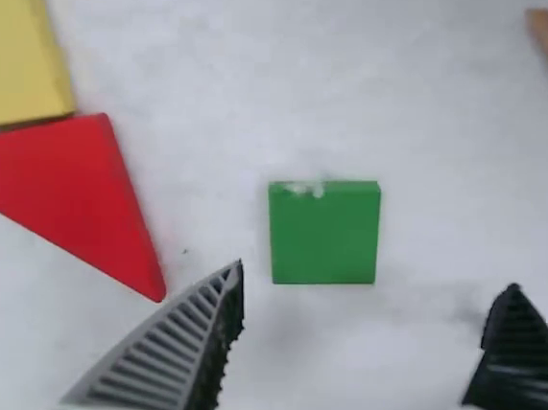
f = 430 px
1. Would you say the green square near (324, 232) sits under 9 cm away from the camera? (Y/N)
N
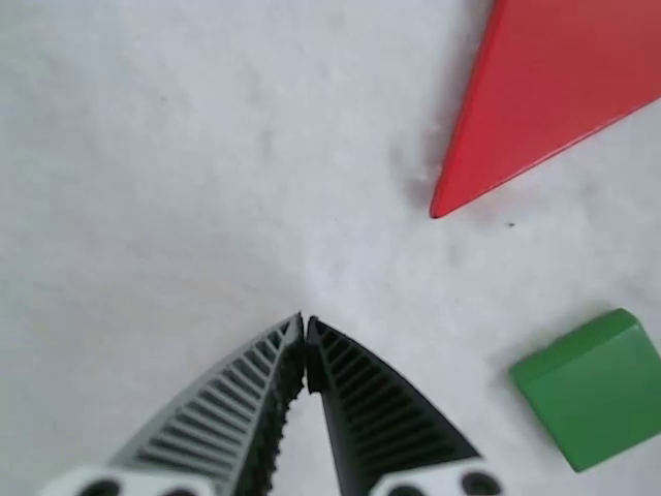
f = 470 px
2. Would you say the green square near (594, 388) sits under 20 cm away from the camera? (Y/N)
Y
